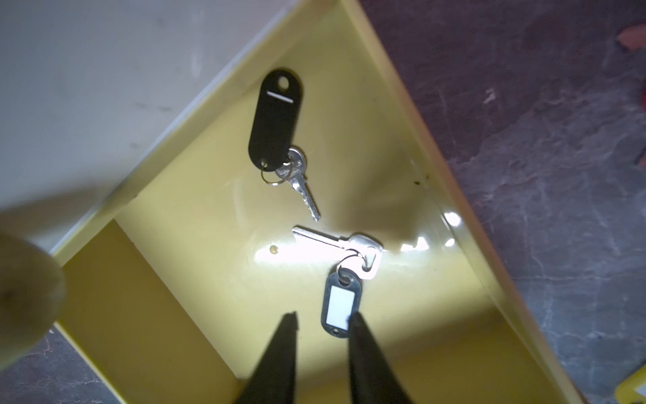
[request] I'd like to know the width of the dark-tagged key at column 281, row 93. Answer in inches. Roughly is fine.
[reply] Maybe 1 in.
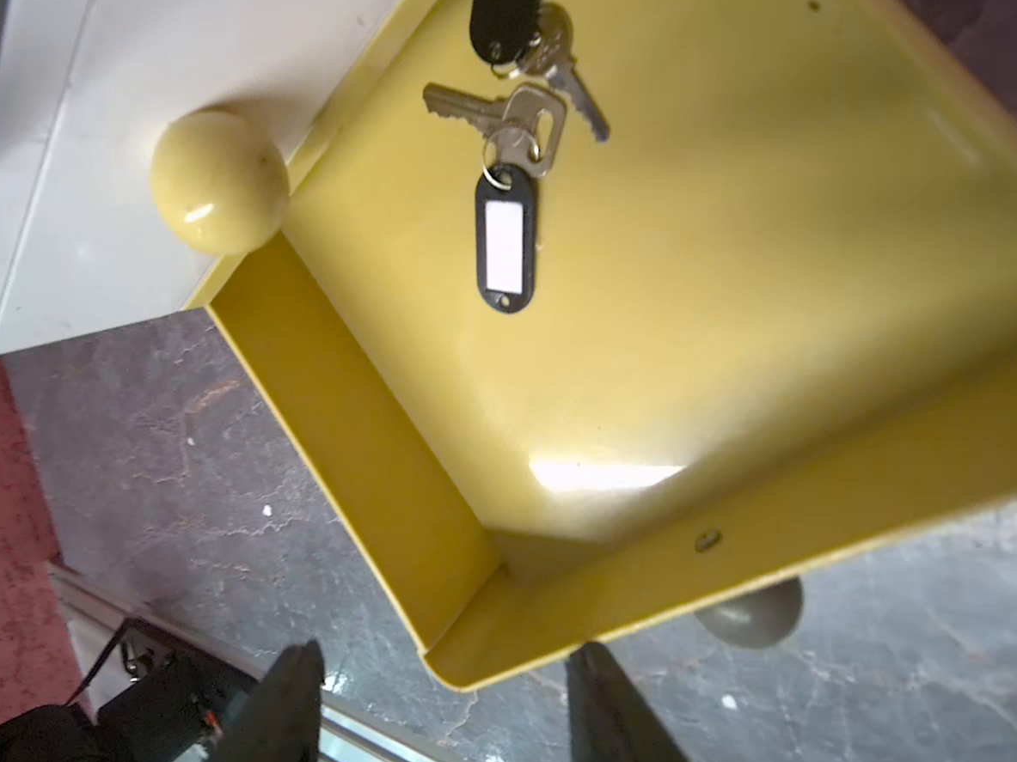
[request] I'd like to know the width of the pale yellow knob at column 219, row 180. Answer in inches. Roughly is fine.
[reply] Maybe 1 in.
